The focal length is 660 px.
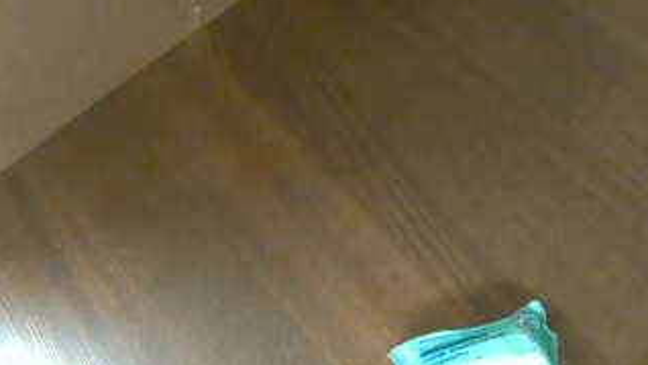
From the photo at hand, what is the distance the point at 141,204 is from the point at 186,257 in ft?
0.227

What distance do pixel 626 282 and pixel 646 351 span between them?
0.054 metres

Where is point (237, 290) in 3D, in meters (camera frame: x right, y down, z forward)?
(-0.069, 0.088, 0.542)

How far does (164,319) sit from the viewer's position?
0.543 m

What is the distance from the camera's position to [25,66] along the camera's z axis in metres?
0.587

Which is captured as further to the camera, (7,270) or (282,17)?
(282,17)

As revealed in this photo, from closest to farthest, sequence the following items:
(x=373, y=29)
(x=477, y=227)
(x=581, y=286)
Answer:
(x=581, y=286)
(x=477, y=227)
(x=373, y=29)

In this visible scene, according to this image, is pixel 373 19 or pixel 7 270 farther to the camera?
pixel 373 19

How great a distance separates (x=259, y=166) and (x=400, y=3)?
21.1 cm

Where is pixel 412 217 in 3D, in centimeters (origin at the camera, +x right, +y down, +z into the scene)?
(7.3, 2.9, 54.0)

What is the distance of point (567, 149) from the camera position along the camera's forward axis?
1.773ft

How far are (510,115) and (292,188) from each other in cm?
19.9

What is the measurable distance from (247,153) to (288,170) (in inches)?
1.66

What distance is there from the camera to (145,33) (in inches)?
25.18

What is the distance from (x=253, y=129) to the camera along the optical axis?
1.998 feet

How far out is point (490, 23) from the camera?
0.613 m

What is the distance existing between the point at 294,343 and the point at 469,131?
0.758 feet

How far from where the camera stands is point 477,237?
0.521m

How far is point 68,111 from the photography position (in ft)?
2.110

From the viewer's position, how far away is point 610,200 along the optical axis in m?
0.514

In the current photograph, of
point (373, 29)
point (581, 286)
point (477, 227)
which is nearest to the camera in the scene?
point (581, 286)

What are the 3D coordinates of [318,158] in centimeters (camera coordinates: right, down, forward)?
(-0.3, -2.1, 58.3)

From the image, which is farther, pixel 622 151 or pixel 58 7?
pixel 58 7
